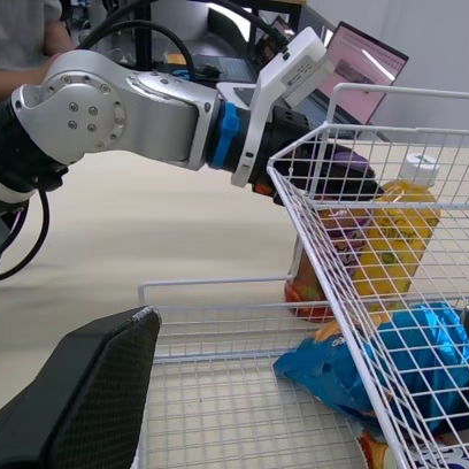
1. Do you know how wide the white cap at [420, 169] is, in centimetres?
Approximately 2.9 centimetres
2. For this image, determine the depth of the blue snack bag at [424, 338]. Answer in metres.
Approximately 0.266 metres
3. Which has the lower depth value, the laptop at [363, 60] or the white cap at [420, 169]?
The white cap
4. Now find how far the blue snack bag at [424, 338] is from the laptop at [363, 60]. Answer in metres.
Approximately 1.025 metres
